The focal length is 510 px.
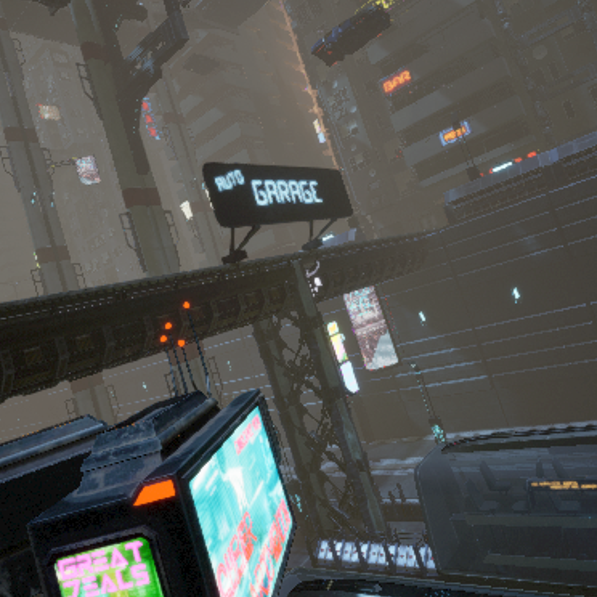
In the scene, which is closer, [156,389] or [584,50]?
[584,50]

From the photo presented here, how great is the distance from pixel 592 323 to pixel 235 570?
1105 inches

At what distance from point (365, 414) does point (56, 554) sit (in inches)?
1321

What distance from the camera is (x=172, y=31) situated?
2502 cm

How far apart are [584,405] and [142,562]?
98.3ft

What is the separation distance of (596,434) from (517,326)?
17.3m

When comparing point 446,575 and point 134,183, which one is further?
point 134,183

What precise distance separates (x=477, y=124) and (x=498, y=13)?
308 inches

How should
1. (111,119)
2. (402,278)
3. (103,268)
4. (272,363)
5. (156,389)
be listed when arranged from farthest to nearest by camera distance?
(103,268) → (156,389) → (402,278) → (111,119) → (272,363)

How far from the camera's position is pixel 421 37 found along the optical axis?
3896cm

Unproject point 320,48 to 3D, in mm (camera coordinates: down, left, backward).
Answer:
(-14330, -1163, -28399)

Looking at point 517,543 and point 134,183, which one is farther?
point 134,183

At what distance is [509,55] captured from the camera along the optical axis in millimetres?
38299

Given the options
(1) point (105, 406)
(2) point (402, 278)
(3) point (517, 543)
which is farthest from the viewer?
(1) point (105, 406)

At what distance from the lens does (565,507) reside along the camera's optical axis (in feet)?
43.5

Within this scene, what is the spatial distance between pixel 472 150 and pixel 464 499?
96.6 ft

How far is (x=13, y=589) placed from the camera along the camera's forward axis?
551cm

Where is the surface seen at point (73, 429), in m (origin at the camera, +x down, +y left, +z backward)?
(1.53, 2.70, -6.08)

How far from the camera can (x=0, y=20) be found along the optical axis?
3522cm

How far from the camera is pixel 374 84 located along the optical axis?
4477 cm

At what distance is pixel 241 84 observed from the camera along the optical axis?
55092 millimetres

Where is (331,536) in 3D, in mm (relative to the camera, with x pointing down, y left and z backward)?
(9764, -1253, -22327)

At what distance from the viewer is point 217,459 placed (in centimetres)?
418
